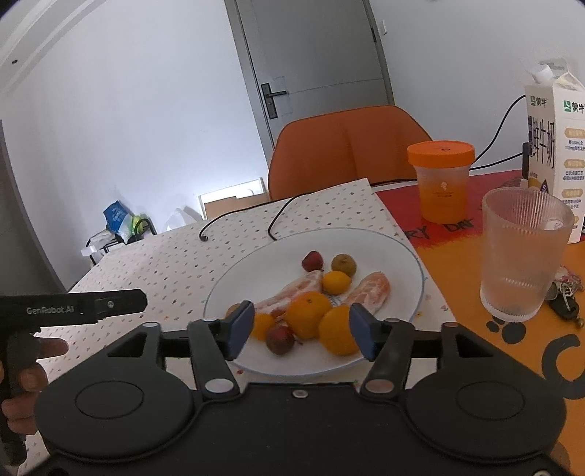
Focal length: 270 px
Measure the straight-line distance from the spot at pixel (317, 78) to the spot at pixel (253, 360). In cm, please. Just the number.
167.2
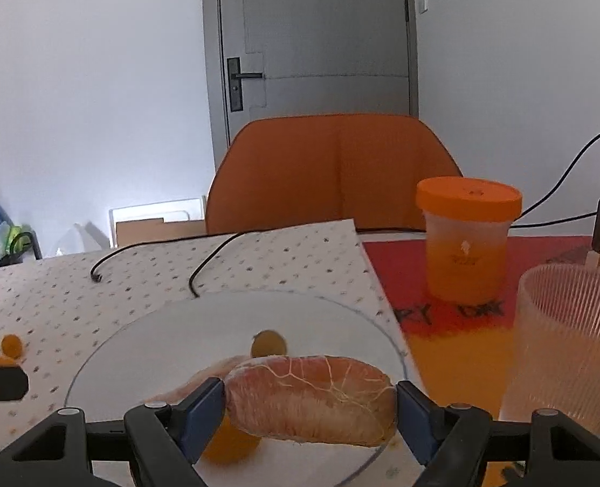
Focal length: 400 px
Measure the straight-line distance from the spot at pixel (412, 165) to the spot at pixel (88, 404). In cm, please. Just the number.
66.4
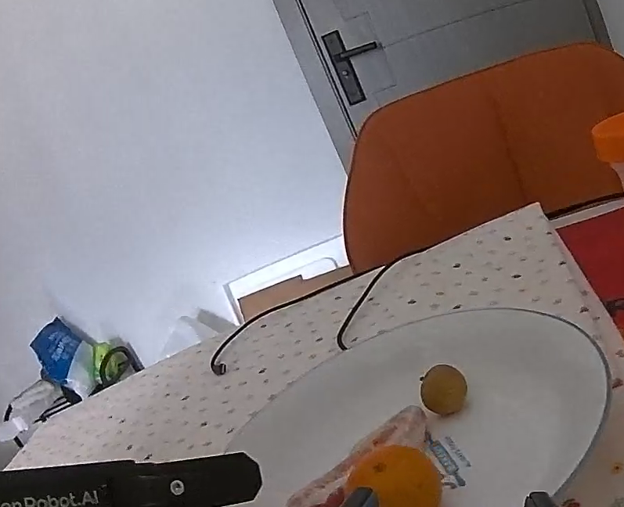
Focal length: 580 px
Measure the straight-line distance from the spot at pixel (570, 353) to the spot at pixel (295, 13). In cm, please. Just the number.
163.0
